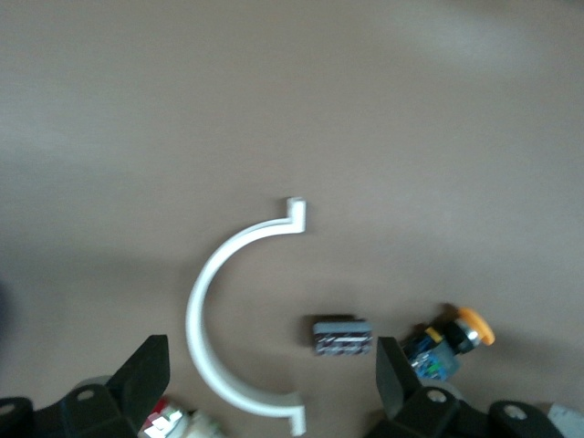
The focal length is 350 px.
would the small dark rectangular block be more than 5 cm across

no

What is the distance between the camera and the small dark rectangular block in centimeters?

28.7 cm

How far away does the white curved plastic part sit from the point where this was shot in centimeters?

28.5 cm

